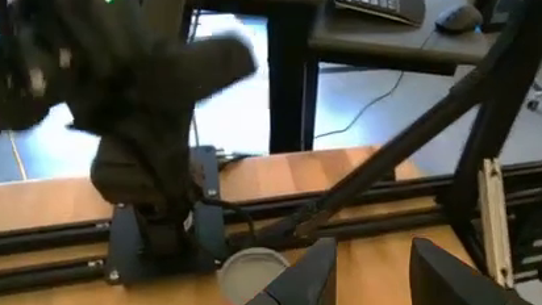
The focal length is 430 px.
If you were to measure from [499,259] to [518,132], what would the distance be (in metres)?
2.019

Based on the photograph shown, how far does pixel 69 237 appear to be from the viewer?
0.517 m

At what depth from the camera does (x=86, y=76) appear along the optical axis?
0.911 feet

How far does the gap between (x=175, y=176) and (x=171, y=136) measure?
0.209ft

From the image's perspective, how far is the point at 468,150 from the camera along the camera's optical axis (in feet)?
1.557

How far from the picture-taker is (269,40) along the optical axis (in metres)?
0.851

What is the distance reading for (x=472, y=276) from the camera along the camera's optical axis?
7.6cm

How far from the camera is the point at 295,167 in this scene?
63.4cm

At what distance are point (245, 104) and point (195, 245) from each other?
5.864 feet

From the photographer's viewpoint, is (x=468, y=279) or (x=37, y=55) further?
(x=37, y=55)

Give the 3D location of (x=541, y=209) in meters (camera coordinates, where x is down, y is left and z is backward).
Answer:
(0.079, -0.380, -0.549)

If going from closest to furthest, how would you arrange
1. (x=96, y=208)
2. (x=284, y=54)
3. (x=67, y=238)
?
(x=67, y=238) → (x=96, y=208) → (x=284, y=54)

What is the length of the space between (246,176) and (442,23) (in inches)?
21.51

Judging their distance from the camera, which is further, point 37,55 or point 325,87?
point 325,87

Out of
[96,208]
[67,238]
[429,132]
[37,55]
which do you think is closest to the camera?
[37,55]

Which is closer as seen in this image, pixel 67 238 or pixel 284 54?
pixel 67 238

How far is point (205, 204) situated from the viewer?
0.521 meters

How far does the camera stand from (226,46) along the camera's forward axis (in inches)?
10.18

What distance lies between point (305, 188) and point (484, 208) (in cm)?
23.8

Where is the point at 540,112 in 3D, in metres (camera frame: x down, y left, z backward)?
(-0.242, -1.573, -2.317)

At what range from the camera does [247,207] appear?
1.792 feet

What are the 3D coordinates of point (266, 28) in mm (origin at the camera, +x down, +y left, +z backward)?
(-237, 6, -843)

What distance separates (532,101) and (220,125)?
182.2cm
